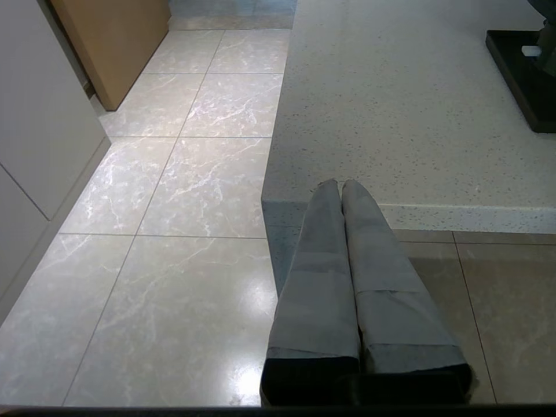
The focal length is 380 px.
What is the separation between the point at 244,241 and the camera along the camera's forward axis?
4.589 feet

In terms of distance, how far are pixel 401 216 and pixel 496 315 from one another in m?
1.001

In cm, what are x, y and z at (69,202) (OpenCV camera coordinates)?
(-82.7, -2.3, 155.4)

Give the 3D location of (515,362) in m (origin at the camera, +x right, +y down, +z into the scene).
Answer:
(0.692, 0.450, 1.031)

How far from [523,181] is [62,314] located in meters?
1.351

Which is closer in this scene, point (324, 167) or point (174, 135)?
point (324, 167)

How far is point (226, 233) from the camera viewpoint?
1436mm

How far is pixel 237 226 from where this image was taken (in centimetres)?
145.4

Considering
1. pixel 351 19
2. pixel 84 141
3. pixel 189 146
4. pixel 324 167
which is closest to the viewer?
pixel 324 167

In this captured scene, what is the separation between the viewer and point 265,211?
385 mm

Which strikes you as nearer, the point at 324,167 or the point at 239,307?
the point at 324,167

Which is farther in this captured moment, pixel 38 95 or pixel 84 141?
pixel 84 141

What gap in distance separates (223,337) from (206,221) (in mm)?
486

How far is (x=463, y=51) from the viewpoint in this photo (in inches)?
22.09

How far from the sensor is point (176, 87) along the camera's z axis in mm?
2200

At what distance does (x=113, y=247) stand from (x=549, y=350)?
148.4 centimetres

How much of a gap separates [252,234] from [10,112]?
2.876 feet

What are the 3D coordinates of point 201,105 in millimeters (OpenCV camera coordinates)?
(-406, -552, 2057)

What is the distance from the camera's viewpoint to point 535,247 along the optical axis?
1.269 meters

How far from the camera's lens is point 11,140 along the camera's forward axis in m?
1.279

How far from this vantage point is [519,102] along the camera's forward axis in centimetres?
45.4

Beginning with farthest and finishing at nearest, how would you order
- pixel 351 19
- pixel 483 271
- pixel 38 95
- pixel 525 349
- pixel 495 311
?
pixel 38 95 > pixel 483 271 > pixel 495 311 > pixel 525 349 > pixel 351 19

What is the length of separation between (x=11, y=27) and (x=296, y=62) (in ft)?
3.914
